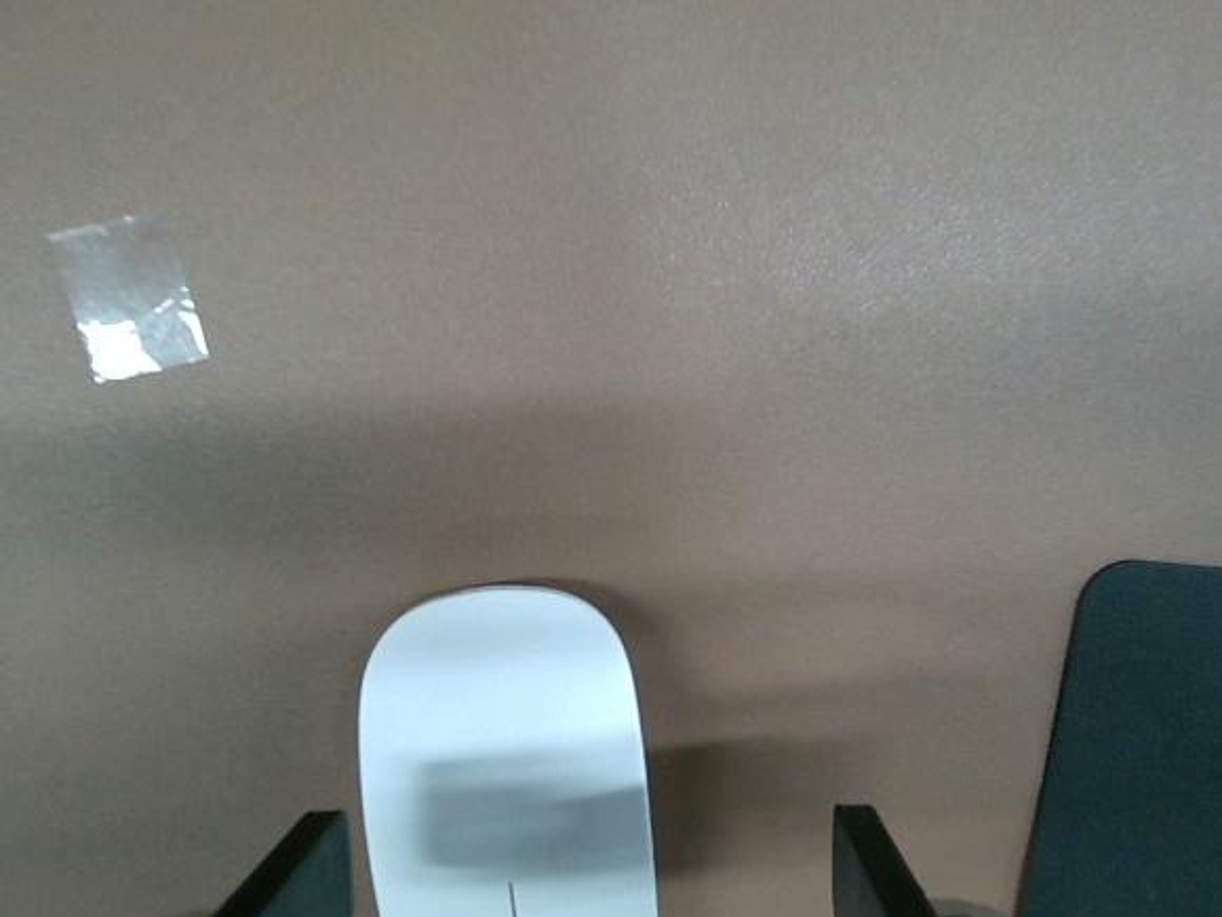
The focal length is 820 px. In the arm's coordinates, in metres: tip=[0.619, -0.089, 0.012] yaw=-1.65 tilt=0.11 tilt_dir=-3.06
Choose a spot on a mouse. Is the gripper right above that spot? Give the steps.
Mouse: pixel (517, 791)
Spot straight below the gripper: (596, 810)
Gap right in the picture ≈ -0.016 m
Gap up in the picture ≈ 0.005 m
Picture right, in the arm's axes = (cos(yaw), sin(yaw)) = (cos(-1.65), sin(-1.65)) = (-0.079, -0.997)
Picture up, in the arm's axes = (-sin(yaw), cos(yaw)) = (0.997, -0.079)
Move = gap right · picture right + gap up · picture up = -0.016 · (-0.079, -0.997) + 0.005 · (0.997, -0.079) = (0.006, 0.016) m
New position = tip + move = (0.619, -0.089) + (0.006, 0.016) = (0.625, -0.073) m
Length of the move = √(0.006² + 0.016²) = 0.017 m
Lined up (within 0.02 m)? 0.017 < 0.02, so yes
